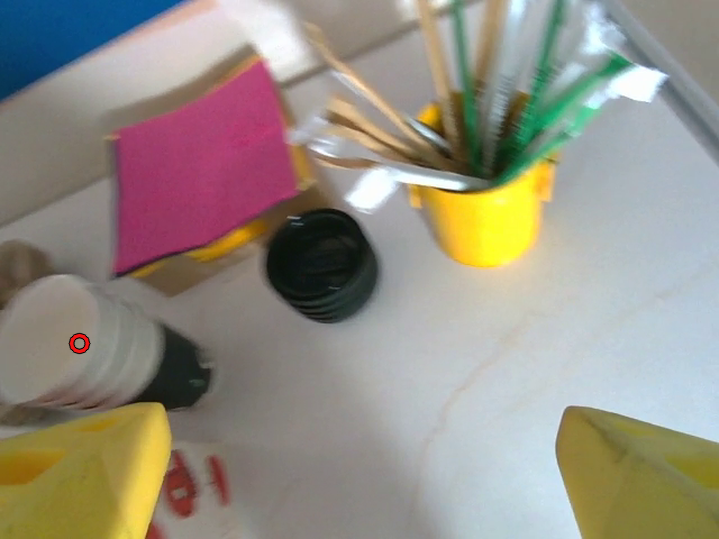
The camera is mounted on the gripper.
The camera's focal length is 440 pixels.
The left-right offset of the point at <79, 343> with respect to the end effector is 17.8 cm left.
